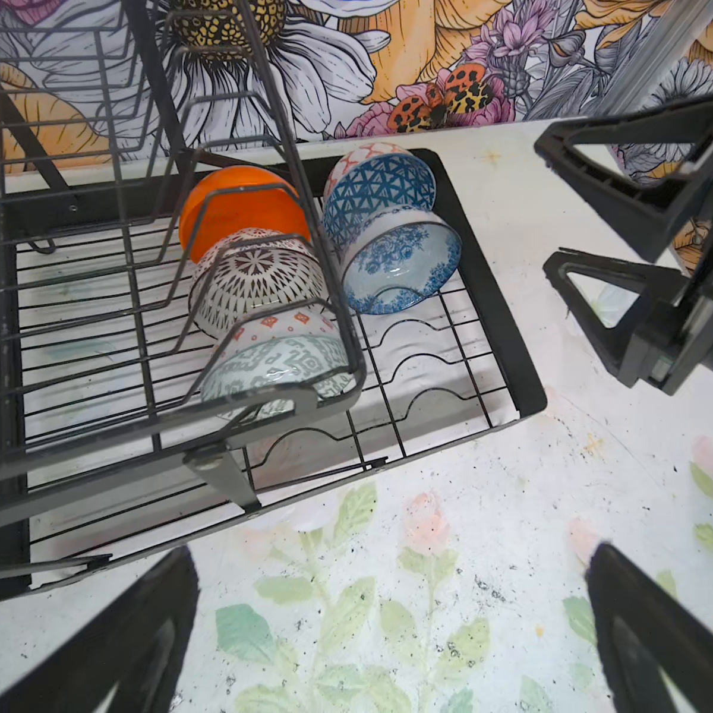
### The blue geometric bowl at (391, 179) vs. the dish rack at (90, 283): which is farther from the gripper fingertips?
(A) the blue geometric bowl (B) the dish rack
B

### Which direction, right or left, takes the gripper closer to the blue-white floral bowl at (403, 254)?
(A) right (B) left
A

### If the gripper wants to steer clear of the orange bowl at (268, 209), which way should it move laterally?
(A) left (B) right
B

